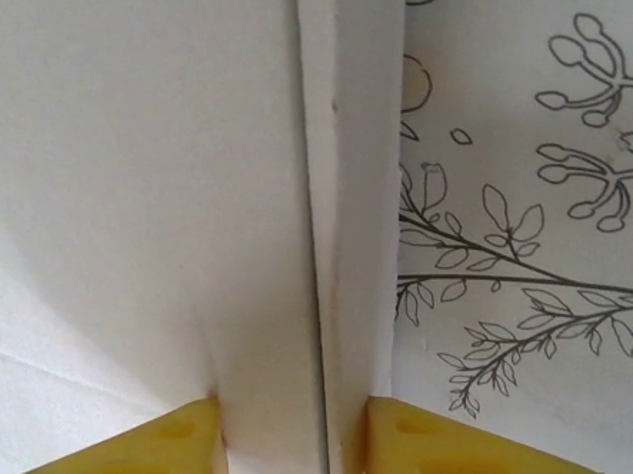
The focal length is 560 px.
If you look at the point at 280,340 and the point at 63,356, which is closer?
the point at 280,340

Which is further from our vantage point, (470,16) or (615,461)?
(615,461)

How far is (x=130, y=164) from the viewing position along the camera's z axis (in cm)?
9.0

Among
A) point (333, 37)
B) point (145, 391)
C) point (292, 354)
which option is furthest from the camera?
point (145, 391)

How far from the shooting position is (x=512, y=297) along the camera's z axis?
0.303 ft

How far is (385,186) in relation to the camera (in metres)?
0.09

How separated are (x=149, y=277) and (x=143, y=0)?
48 mm

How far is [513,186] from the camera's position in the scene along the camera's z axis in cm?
8.3

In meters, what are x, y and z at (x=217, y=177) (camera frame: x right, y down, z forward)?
(-0.015, -0.009, 0.083)

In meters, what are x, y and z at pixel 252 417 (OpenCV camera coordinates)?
(-0.012, 0.033, 0.102)

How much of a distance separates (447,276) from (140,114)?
56mm

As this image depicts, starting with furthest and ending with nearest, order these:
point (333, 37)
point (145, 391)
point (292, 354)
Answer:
1. point (145, 391)
2. point (292, 354)
3. point (333, 37)

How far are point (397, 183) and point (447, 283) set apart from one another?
0.79 inches

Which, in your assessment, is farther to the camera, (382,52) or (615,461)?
(615,461)

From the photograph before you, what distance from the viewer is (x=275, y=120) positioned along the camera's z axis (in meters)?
0.07

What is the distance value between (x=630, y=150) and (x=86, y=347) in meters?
0.11

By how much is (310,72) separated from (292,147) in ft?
0.04

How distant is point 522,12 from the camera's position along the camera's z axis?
7.1cm

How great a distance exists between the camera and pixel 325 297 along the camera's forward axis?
0.275ft

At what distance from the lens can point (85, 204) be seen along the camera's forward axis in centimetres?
10.0

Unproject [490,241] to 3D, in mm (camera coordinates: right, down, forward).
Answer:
(27, 1, 89)

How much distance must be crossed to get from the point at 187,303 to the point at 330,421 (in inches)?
1.25

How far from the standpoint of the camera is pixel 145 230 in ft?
0.31
